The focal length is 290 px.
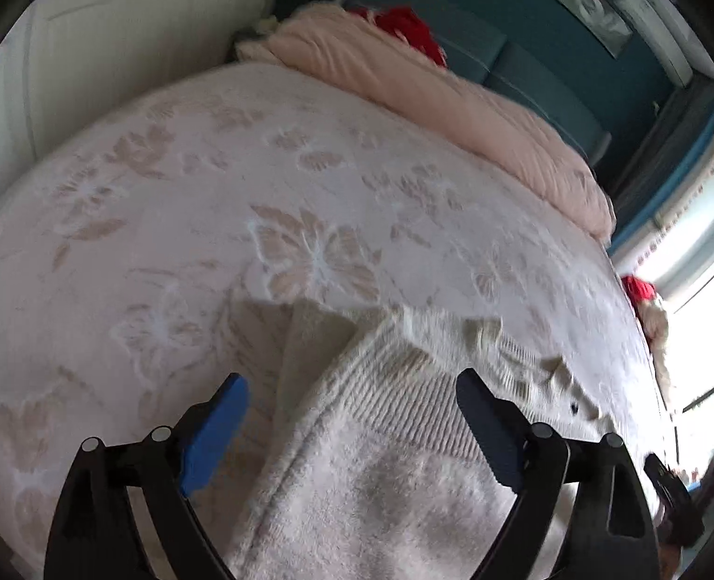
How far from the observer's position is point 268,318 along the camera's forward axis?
19.7 cm

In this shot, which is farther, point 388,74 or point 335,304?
point 388,74

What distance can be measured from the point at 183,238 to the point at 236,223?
0.166 feet

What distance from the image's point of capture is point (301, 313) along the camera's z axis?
0.198 m

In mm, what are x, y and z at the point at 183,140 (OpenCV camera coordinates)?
(-207, -182, 268)

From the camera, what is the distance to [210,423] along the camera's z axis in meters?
0.074

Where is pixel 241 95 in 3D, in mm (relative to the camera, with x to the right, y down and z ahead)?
(-200, -346, 397)

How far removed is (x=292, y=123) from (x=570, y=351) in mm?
572

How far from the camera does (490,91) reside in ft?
3.101

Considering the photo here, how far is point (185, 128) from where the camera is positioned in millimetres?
283

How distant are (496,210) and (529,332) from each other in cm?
30.5

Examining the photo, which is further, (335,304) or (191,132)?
(191,132)

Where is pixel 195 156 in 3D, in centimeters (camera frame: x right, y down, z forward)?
(-17.8, -15.0, 26.1)

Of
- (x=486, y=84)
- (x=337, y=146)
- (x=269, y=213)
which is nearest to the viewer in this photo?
(x=269, y=213)

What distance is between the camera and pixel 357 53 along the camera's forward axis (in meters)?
0.594

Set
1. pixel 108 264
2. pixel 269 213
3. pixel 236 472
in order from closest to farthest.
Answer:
pixel 236 472 → pixel 108 264 → pixel 269 213

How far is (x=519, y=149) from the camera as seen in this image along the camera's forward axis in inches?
30.21

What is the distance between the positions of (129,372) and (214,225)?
14.1 cm

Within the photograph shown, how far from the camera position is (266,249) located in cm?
23.2

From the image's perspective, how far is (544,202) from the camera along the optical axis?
2.879ft

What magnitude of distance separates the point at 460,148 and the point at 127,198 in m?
0.810

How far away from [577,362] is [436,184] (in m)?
0.389

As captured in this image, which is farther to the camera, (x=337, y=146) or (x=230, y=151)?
(x=337, y=146)
